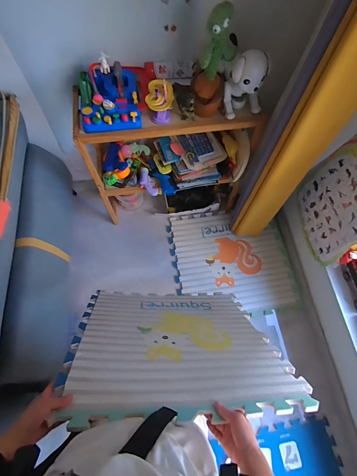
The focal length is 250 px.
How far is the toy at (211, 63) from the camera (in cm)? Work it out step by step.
Endpoints: (230, 2), (200, 116)
Actual span ≈ 35.4 cm
Span in the image = √((230 − 200)² + (116 − 2)²) = 118 px
Depth = focal length × actual span ÷ span in the image = 250 × 35.4 ÷ 118 = 75.0 cm
